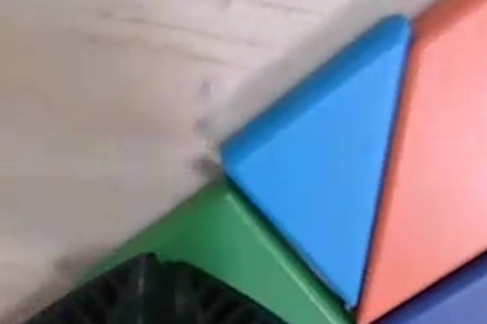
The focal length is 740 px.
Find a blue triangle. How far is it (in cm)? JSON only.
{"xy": [310, 160], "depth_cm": 11.3}
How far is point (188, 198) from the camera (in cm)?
12.5
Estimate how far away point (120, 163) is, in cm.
12.3
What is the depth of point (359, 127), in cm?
11.1
